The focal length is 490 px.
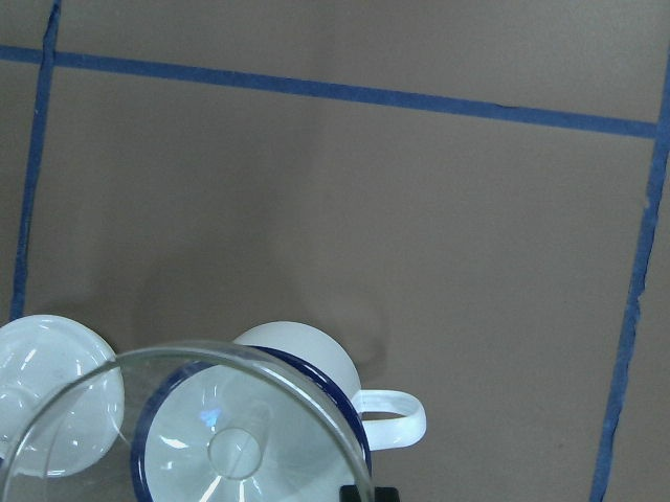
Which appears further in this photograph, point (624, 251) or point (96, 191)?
point (96, 191)

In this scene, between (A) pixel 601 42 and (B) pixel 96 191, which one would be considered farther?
(B) pixel 96 191

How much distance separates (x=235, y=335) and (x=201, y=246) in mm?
63

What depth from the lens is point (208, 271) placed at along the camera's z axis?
32.4 centimetres

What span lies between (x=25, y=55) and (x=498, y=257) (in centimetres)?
34.2

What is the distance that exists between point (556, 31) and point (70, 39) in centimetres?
31.4

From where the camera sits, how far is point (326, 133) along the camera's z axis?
1.024 feet

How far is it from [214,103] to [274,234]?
95 millimetres

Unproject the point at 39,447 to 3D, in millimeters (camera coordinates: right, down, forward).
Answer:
(-125, 82, 204)

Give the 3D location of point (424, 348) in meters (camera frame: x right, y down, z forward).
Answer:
(0.058, 0.062, 0.314)

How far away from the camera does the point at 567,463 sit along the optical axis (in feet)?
1.01

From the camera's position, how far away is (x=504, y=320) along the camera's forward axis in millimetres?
309

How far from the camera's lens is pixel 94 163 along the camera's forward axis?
0.33 m

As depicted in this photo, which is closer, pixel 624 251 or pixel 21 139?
pixel 624 251

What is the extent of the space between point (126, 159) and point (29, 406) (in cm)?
17.9

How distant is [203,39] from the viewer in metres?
0.32

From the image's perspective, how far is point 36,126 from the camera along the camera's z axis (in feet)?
1.08

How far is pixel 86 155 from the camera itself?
32.7 cm

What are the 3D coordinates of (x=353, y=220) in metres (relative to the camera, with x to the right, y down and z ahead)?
(0.012, -0.021, 0.314)

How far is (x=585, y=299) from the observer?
30.4 cm

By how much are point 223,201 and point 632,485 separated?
1.049 feet
